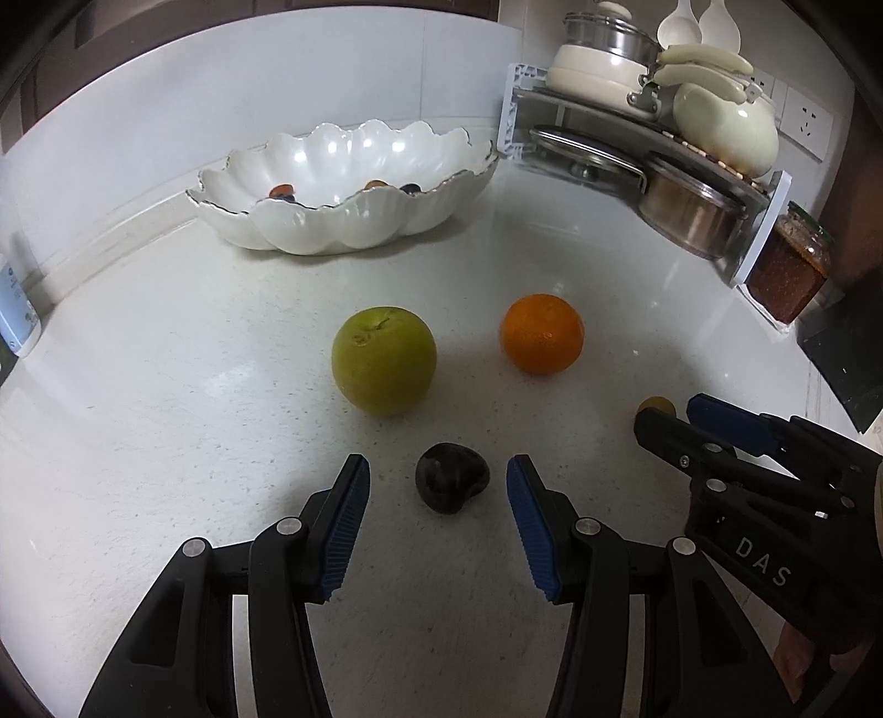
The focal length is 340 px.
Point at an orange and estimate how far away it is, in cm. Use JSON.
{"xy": [541, 330], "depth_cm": 16.2}
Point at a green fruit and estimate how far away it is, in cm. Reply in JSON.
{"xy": [384, 347], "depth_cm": 13.3}
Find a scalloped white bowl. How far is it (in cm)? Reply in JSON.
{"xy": [332, 217], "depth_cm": 18.3}
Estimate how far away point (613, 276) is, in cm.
25.7
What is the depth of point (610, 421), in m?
0.166
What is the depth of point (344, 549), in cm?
8.2
